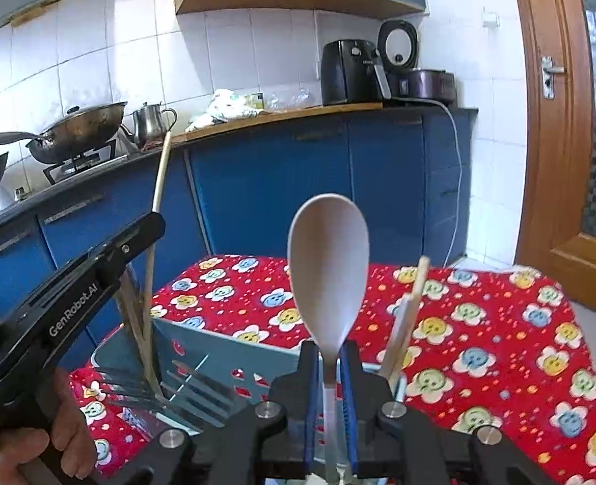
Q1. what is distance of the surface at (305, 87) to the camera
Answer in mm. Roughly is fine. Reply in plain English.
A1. As far as I can tell, the surface at (305, 87) is 1302 mm from the camera.

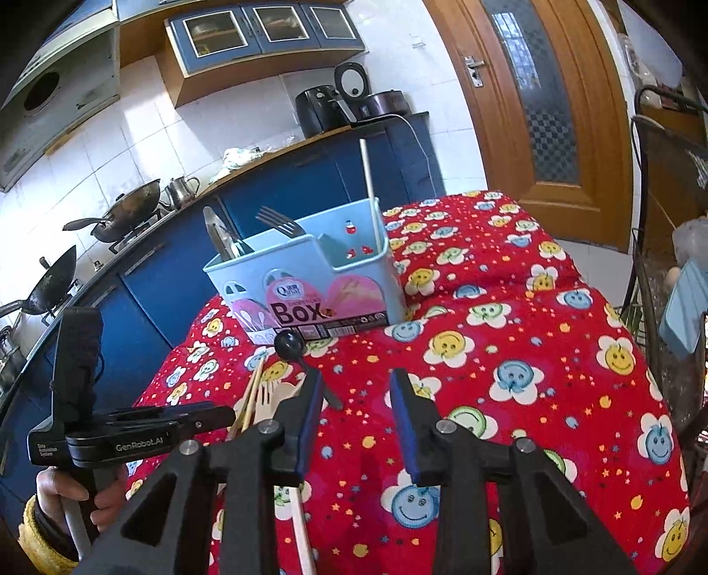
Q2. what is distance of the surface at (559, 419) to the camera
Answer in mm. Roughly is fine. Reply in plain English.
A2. As far as I can tell, the surface at (559, 419) is 120 mm from the camera.

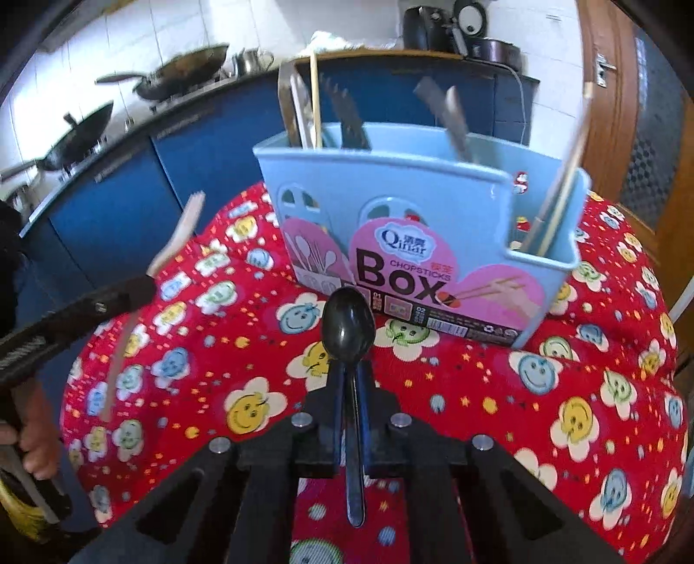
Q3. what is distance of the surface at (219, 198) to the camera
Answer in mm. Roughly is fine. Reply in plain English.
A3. As far as I can tell, the surface at (219, 198) is 608 mm from the camera.

